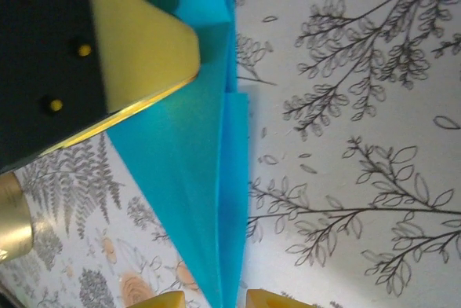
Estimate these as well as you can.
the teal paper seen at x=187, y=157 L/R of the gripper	Left
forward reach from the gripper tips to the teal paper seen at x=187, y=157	54 mm
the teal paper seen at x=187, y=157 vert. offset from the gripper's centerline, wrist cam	Up: 29 mm
